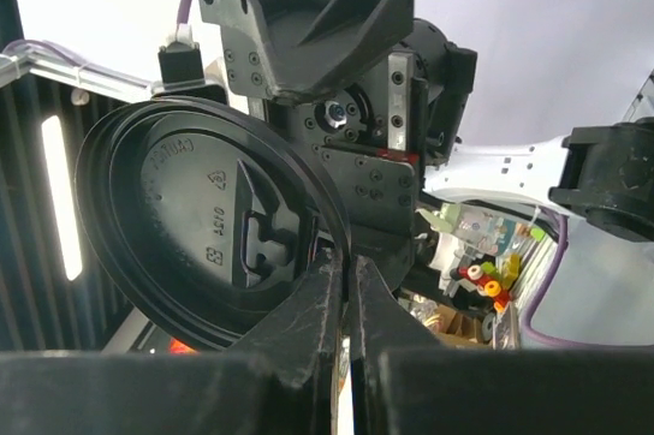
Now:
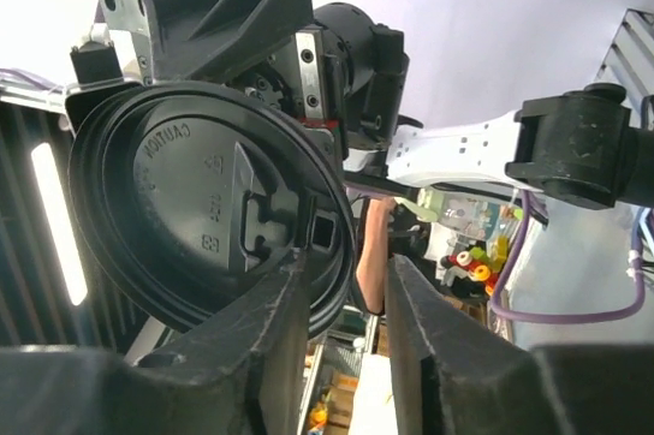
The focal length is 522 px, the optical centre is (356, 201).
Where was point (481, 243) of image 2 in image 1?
[490, 258]
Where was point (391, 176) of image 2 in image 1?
[427, 188]
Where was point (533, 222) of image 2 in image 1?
[550, 243]
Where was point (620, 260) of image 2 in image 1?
[647, 292]
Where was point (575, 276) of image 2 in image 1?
[594, 303]
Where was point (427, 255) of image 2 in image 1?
[432, 264]
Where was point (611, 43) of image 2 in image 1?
[649, 74]
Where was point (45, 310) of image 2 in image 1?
[39, 283]
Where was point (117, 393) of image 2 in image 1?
on the gripper
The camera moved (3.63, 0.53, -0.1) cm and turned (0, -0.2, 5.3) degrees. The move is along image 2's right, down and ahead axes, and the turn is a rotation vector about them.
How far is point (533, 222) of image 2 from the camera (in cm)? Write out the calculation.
Match in image 1: (550, 243)
Lens distortion: small
Without the rotation = (550, 243) rotated by (0, 0.2, -5.3) degrees = (555, 225)
Shift in x = 555 - 533 = 22 px
Pixels from centre = 555 - 356 = 199 px
Depth = (focal length * move right - pixels from centre * move ahead) / shift = (522 * 3.63 - 199 * (-0.1)) / 22 = (1894.86 - (-19.9)) / 22 = 1914.76 / 22 = 87.0 cm
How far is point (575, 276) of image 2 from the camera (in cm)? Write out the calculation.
Match in image 1: (594, 303)
Lens distortion: small
Without the rotation = (594, 303) rotated by (0, 0.2, -5.3) degrees = (605, 281)
Shift in x = 605 - 575 = 30 px
Pixels from centre = 605 - 356 = 249 px
Depth = (focal length * move right - pixels from centre * move ahead) / shift = (522 * 3.63 - 249 * (-0.1)) / 30 = (1894.86 - (-24.9)) / 30 = 1919.76 / 30 = 64.0 cm
